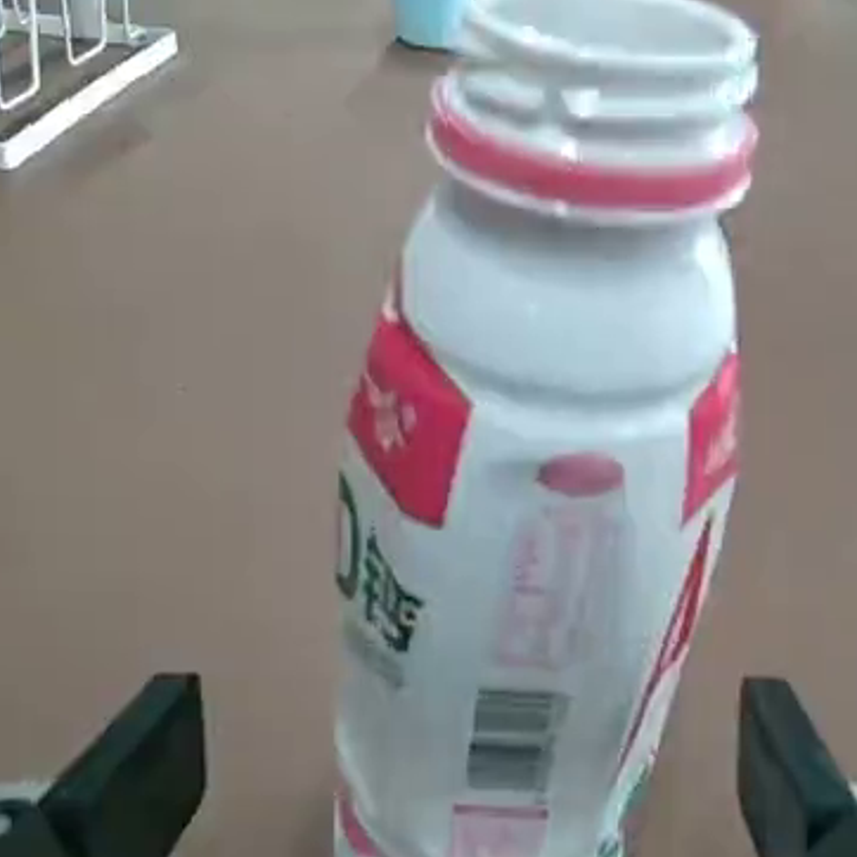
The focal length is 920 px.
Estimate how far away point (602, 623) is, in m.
0.135
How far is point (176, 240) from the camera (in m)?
0.450
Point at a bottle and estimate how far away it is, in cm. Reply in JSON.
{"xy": [540, 460], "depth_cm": 12.0}
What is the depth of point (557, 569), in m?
0.128
